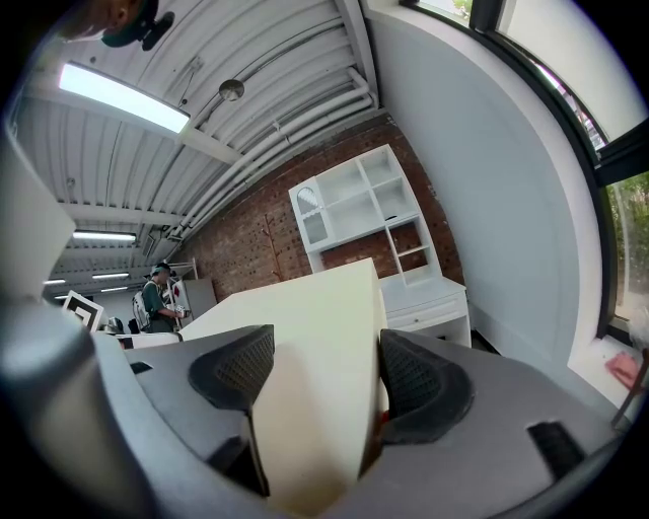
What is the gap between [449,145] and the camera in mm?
738

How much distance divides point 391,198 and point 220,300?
9.935ft

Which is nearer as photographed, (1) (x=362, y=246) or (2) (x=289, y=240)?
(1) (x=362, y=246)

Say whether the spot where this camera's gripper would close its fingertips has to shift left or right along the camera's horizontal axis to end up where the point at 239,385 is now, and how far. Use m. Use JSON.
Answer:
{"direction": "left", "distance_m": 0.033}

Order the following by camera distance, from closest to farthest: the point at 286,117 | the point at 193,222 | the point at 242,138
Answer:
the point at 286,117 → the point at 242,138 → the point at 193,222

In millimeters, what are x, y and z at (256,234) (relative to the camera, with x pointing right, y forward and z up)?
(-956, 2009, 287)

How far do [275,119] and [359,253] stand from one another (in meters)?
1.863

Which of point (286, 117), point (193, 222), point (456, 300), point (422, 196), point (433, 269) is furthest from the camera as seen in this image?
point (193, 222)

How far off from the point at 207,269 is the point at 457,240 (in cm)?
374.0

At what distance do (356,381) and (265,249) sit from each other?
2.065 m

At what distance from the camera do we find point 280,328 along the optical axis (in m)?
0.114

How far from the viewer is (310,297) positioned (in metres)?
0.137

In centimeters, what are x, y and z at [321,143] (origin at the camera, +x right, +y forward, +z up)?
(-4.1, 163.2, 136.5)

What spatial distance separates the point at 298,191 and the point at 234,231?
1423 millimetres

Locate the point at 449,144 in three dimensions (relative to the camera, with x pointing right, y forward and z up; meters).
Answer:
(0.842, 0.732, 0.752)

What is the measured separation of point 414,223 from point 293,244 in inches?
51.33

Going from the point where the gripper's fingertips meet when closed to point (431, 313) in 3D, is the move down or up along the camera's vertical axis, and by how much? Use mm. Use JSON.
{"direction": "down", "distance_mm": 265}

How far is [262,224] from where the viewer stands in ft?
6.449

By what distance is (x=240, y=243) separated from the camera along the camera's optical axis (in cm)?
213.0

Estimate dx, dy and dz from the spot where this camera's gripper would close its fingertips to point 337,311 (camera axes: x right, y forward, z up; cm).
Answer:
(1.6, 0.6, 1.0)

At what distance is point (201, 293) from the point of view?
2.133 meters

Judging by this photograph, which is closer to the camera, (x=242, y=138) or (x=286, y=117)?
(x=286, y=117)

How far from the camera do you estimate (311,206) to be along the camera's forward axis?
1338 millimetres

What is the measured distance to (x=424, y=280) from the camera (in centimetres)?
104.0

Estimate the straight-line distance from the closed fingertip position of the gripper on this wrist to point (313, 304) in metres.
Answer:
0.024

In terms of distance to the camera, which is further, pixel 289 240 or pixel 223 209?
pixel 223 209

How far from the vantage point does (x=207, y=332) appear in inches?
5.05
